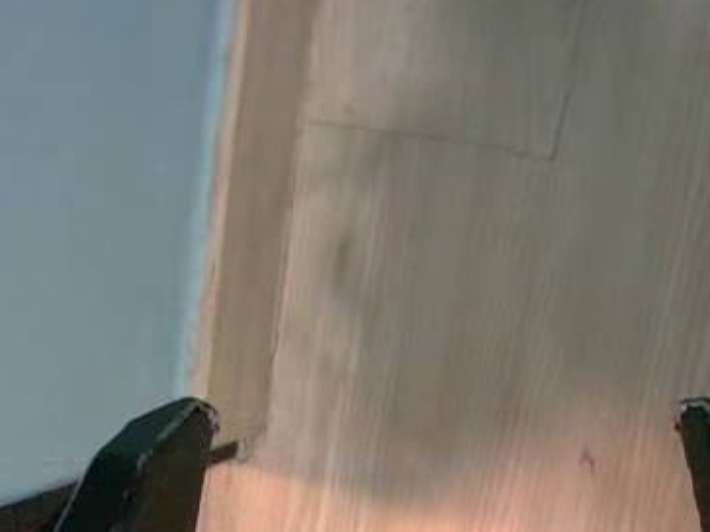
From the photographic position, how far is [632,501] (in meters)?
0.399

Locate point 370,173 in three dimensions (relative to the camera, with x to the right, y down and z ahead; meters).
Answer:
(0.009, -0.054, 0.471)

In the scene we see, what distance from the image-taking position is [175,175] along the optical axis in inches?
16.98

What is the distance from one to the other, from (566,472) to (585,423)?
0.029 m

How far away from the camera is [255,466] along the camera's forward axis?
52.0 cm

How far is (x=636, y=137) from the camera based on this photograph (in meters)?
0.395

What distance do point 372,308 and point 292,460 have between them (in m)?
0.115

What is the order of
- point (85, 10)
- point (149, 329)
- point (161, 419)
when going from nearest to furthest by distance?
point (161, 419) < point (85, 10) < point (149, 329)

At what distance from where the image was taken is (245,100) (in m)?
0.451

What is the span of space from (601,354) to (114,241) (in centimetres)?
25.4

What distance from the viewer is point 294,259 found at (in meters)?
0.499

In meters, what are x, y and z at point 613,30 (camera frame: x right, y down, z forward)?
(0.130, -0.118, 0.400)

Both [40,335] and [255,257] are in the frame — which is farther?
[255,257]

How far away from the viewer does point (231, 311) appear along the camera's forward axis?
474 mm

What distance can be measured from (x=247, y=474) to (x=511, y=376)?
19.7 centimetres

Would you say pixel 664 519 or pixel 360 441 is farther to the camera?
pixel 360 441

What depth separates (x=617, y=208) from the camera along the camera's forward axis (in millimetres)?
401

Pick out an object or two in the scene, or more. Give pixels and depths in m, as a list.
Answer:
- wooden floor (603, 223): 0.404 m
